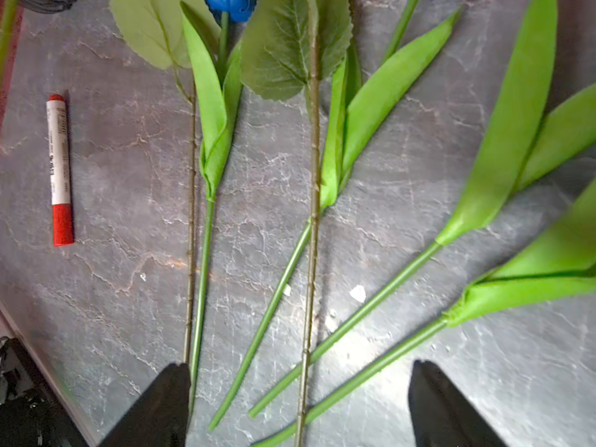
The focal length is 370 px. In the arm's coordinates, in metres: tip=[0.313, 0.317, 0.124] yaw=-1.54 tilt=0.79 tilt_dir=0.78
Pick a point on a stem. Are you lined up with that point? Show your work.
Stem: at (434, 248)
Spot straight below the gripper: (419, 301)
Offset right in the image ≈ 0.010 m
Offset up in the image ≈ 0.026 m
Image right, in the arm's axes = (cos(yaw), sin(yaw)) = (cos(-1.54), sin(-1.54)) = (0.031, -1.000)
Image up, in the arm's axes = (-sin(yaw), cos(yaw)) = (1.000, 0.031)
Move = offset right × image right + offset up × image up = 0.010 × (0.031, -1.000) + 0.026 × (1.000, 0.031) = (0.026, -0.009) m
Target = tip + move = (0.313, 0.317) + (0.026, -0.009) = (0.339, 0.308) m
Length of the move = √(0.026² + (-0.009)²) = 0.028 m
Lined up (within 0.02 m)? 0.028 ≥ 0.02, so no
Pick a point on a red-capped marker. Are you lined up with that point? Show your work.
Red-capped marker: at (57, 104)
Spot straight below the gripper: (419, 301)
Offset right in the image ≈ -0.354 m
Offset up in the image ≈ 0.138 m
Image right, in the arm's axes = (cos(yaw), sin(yaw)) = (cos(-1.54), sin(-1.54)) = (0.031, -1.000)
Image up, in the arm's axes = (-sin(yaw), cos(yaw)) = (1.000, 0.031)
Move = offset right × image right + offset up × image up = -0.354 × (0.031, -1.000) + 0.138 × (1.000, 0.031) = (0.127, 0.358) m
Target = tip + move = (0.313, 0.317) + (0.127, 0.358) = (0.440, 0.675) m
Length of the move = √(0.127² + 0.358²) = 0.380 m
Lined up (within 0.02 m)? 0.380 ≥ 0.02, so no
